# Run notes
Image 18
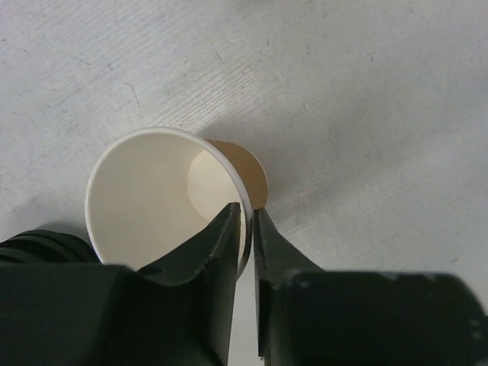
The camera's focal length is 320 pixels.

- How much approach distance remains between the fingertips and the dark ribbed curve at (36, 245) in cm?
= 1.8
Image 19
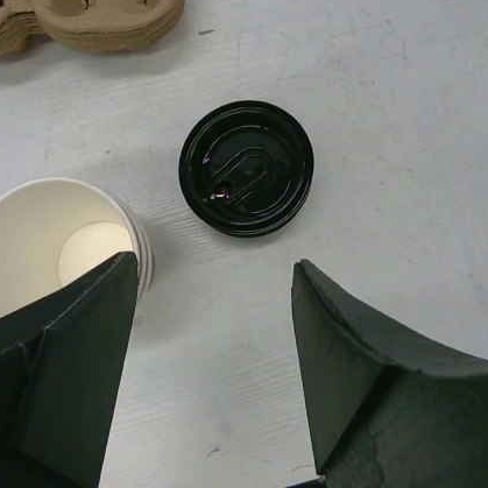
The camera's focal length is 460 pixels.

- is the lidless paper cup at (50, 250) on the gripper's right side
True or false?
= False
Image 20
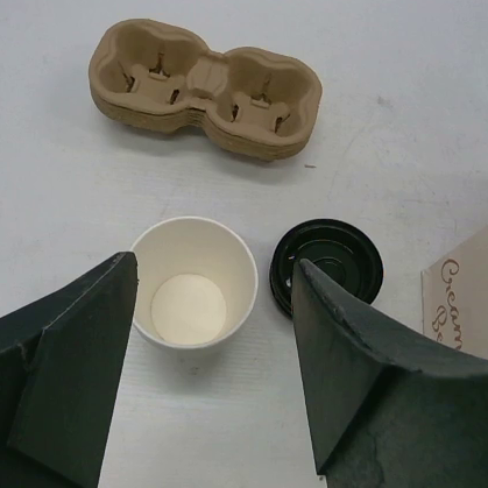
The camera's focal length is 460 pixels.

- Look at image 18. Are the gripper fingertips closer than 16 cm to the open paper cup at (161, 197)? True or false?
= True
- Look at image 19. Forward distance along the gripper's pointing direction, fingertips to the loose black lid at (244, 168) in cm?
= 14.2
